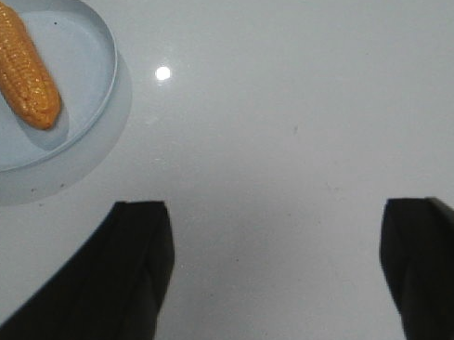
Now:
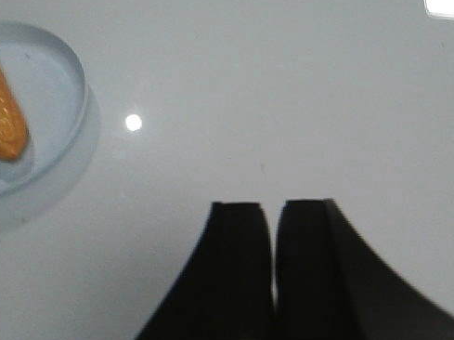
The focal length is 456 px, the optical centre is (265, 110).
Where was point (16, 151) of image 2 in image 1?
[51, 120]
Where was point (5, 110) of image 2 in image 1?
[37, 80]
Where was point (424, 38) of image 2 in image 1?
out of view
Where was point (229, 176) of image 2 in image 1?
[260, 139]
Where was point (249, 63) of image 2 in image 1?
[276, 21]
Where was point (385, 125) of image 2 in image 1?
[421, 81]
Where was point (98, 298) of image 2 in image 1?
hidden
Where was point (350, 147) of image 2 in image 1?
[384, 104]
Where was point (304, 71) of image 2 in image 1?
[335, 26]
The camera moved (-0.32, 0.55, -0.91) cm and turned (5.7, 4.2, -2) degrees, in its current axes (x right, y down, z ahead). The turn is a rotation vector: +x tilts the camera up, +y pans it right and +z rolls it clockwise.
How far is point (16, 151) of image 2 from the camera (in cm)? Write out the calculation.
Same point in image 1: (51, 120)
Lens distortion: small
With the camera's turn undone = (51, 120) rotated by (-5.7, -4.2, 2) degrees = (6, 158)
Parallax in x = 6 - 16 = -10 px
Pixels from centre = 6 - 265 = -259 px
Depth = (focal length × move right - pixels from centre × move ahead) / parallax = (456 × (-0.32) - (-259) × (-0.91)) / (-10) = (-145.92 - 235.69) / (-10) = -381.61 / (-10) = 38.2 cm
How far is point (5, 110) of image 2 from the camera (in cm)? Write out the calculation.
Same point in image 1: (37, 80)
Lens distortion: small
With the camera's turn undone = (37, 80) rotated by (-5.7, -4.2, 2) degrees = (-5, 116)
Parallax in x = -5 - 5 = -10 px
Pixels from centre = -5 - 265 = -270 px
Depth = (focal length × move right - pixels from centre × move ahead) / parallax = (456 × (-0.32) - (-270) × (-0.91)) / (-10) = (-145.92 - 245.7) / (-10) = -391.62 / (-10) = 39.2 cm
